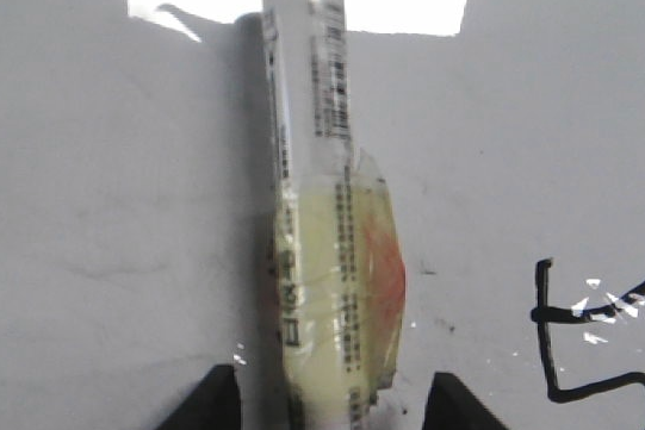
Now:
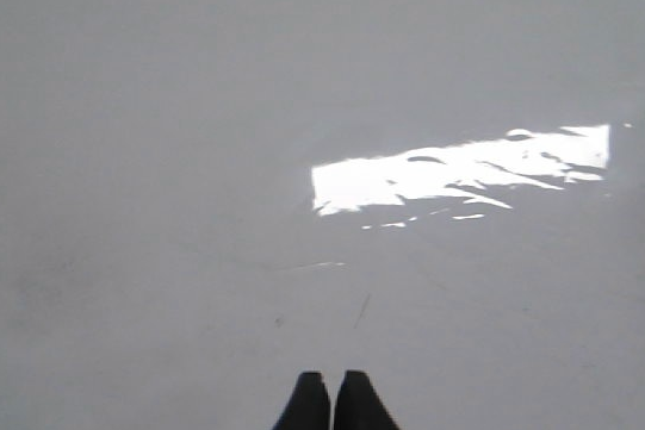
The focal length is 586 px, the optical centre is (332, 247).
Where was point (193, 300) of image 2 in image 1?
out of view
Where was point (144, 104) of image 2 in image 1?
out of view
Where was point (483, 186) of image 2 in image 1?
out of view
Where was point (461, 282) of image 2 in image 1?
out of view
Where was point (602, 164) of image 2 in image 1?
out of view
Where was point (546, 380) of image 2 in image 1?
out of view
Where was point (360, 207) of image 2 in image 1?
out of view
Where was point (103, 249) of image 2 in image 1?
out of view
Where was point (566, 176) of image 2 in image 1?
out of view
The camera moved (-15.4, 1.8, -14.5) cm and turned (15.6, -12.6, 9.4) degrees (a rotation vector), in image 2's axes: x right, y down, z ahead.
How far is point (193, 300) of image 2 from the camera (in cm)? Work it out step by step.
Match in image 1: out of view, so can't triangulate
Depth: about 24.6 cm
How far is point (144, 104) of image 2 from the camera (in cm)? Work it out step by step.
Match in image 1: out of view, so can't triangulate
Depth: about 27.9 cm
